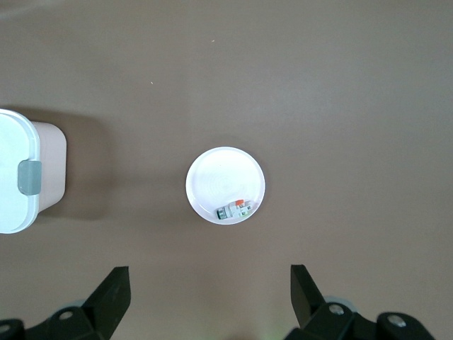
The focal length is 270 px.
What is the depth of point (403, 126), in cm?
62.6
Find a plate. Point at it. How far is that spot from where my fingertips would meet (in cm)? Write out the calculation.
Where the fingertips would meet: pixel (209, 270), depth ≈ 16.4 cm
Plate: pixel (225, 175), depth ≈ 65.1 cm
Forward = object depth - fingertip depth = 65.1 - 16.4 = 48.7 cm
Right of the fingertips ≈ 0.5 cm
Down from the fingertips ≈ -5.0 cm
Total distance = √(forward² + right² + down²) = √(48.7² + 0.5² + (-5.0)²) = 49.0 cm
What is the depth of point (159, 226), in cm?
67.6
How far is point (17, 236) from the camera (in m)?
0.69
